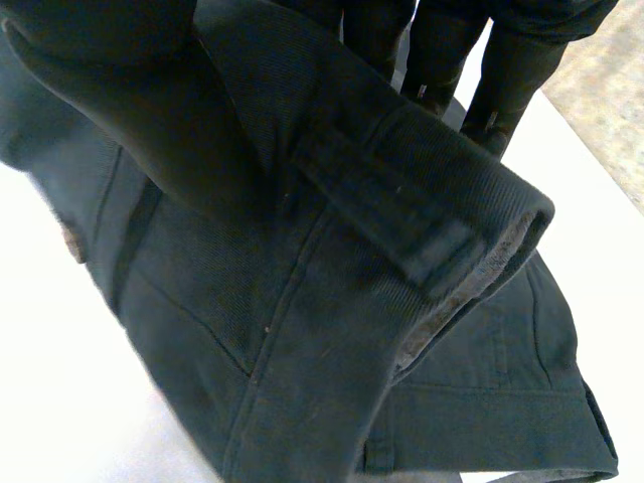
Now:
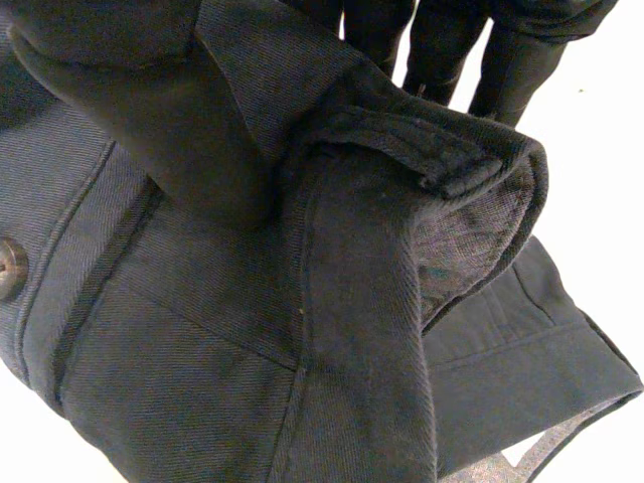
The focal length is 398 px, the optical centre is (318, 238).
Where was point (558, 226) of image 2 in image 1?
[618, 300]
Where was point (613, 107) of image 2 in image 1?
out of view
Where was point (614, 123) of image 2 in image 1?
out of view
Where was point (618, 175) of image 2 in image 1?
out of view
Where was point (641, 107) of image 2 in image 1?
out of view
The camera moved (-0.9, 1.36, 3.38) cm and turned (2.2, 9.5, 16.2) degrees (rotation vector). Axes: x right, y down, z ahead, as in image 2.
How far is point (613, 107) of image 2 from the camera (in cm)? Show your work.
In image 1: out of view, so can't triangulate
Depth by eye: about 50.1 cm
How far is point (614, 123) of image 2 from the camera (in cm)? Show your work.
In image 1: out of view, so can't triangulate
Depth by eye: about 50.6 cm
